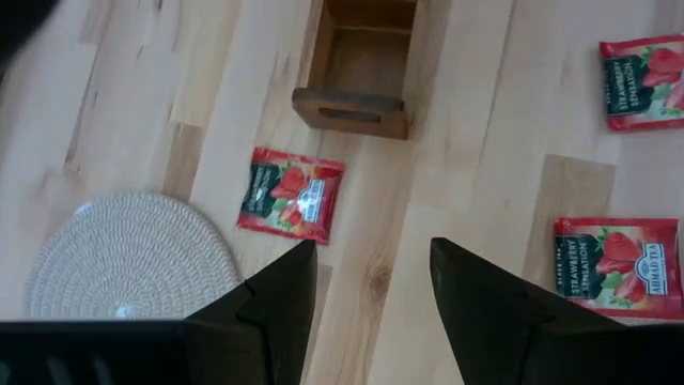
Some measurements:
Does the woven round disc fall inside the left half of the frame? yes
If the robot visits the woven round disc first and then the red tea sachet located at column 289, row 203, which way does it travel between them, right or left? right
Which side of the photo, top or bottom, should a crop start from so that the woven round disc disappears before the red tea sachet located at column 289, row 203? bottom
